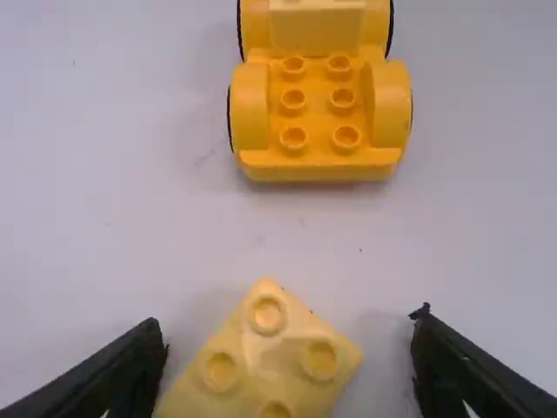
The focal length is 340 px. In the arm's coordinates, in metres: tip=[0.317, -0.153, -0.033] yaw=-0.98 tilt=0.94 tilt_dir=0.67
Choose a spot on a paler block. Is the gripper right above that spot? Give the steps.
Paler block: at (275, 361)
Where the gripper would land: (287, 335)
Error right in the image ≈ -0.001 m
Error up in the image ≈ -0.007 m
Image right, in the arm's axes = (cos(yaw), sin(yaw)) = (cos(-0.98), sin(-0.98)) = (0.557, -0.830)
Image up, in the arm's axes = (-sin(yaw), cos(yaw)) = (0.830, 0.557)
Move = error right × image right + error up × image up = -0.001 × (0.557, -0.830) + (-0.007) × (0.830, 0.557) = (-0.006, -0.003) m
Target = tip + move = (0.317, -0.153) + (-0.006, -0.003) = (0.311, -0.156) m
Distance to move = √((-0.006)² + (-0.003)²) = 0.007 m
Lined up (within 0.02 m)? 0.007 < 0.02, so yes
